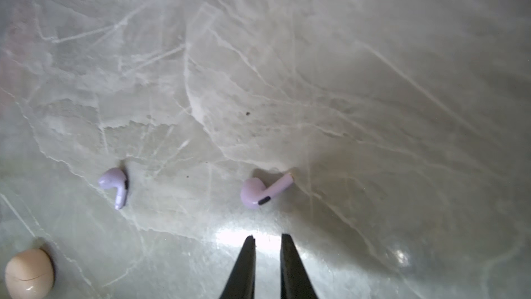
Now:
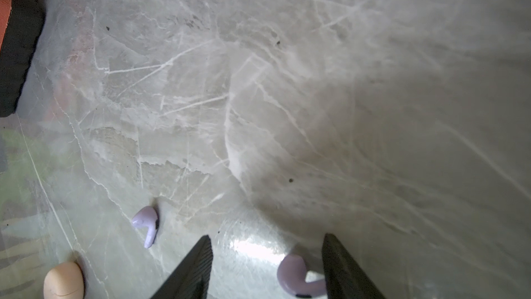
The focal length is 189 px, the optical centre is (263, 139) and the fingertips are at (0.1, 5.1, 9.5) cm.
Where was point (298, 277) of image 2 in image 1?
[259, 190]
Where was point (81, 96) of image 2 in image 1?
[27, 72]
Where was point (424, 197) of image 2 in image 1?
[351, 104]
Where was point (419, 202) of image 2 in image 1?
[347, 109]
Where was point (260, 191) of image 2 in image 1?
[222, 130]
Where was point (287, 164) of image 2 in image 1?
[243, 100]
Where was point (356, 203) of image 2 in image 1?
[301, 121]
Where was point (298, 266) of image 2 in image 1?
[258, 185]
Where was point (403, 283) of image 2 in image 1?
[340, 177]
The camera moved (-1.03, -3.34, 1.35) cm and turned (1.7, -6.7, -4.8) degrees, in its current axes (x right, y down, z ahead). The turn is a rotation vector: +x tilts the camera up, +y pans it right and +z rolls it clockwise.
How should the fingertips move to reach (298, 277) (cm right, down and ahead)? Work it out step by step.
Same point in image 1: (259, 190)
Lens distortion: small
Without the rotation = (259, 190) rotated by (-1.7, 6.7, 4.8) degrees = (277, 197)
Shift in y = 197 - 277 = -80 px
Pixels from centre = 197 - 139 = 58 px
Depth = (focal length · move down - pixels from centre · move ahead) / shift = (189 · (-3.34) - 58 · 1.35) / (-80) = (-631.26 - 78.3) / (-80) = -709.56 / (-80) = 8.9 cm
Right of the camera ≈ 1.6 cm
Down from the camera ≈ 6.1 cm
From the fingertips = (right, down, depth) - fingertips = (1.6, 6.1, 8.9) - (0.1, 5.1, 9.5) = (1.5, 1.0, -0.6) cm
Between the fingers? yes
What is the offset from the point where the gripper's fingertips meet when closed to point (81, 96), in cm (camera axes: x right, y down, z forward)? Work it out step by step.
Same point in image 1: (27, 72)
Lens distortion: small
Without the rotation = (27, 72) rotated by (-1.7, 6.7, 4.8) degrees = (84, 70)
Shift in y = 70 - 96 = -26 px
Pixels from centre = 70 - 139 = -69 px
Depth = (focal length · move down - pixels from centre · move ahead) / shift = (189 · (-3.34) - (-69) · 1.35) / (-26) = (-631.26 - (-93.15)) / (-26) = -538.11 / (-26) = 20.7 cm
Right of the camera ≈ -20.1 cm
Down from the camera ≈ -4.4 cm
From the fingertips = (right, down, depth) - fingertips = (-20.1, -4.4, 20.7) - (0.1, 5.1, 9.5) = (-20.2, -9.5, 11.2) cm
Between the fingers? no
